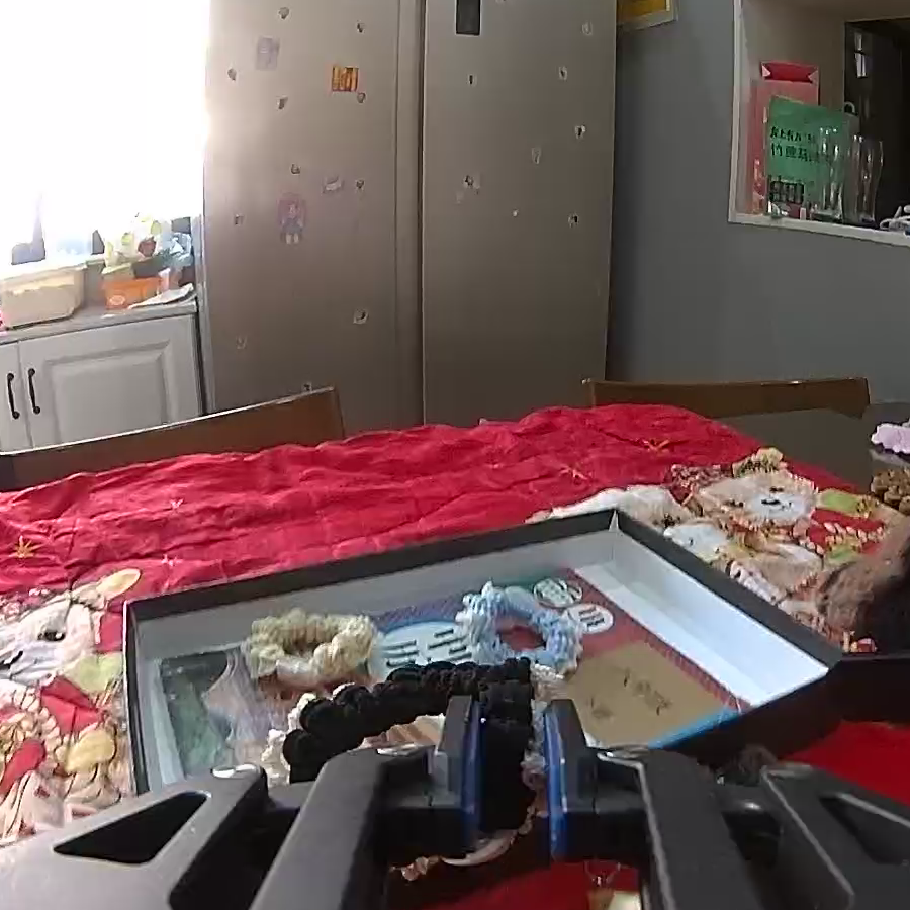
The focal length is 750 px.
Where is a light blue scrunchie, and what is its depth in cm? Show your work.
Position in the image: (560, 633)
Endpoints: (457, 619), (581, 637)
Span in pixels = sqrt((581 - 457)^2 + (637 - 619)^2) = 125 px
Physical span ≈ 6.7 cm
Depth = focal length * physical span / span in pixels = 750 * 6.7 / 125 = 40.2 cm
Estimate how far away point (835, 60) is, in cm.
128.4
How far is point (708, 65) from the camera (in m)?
1.334
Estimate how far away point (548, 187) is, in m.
1.538
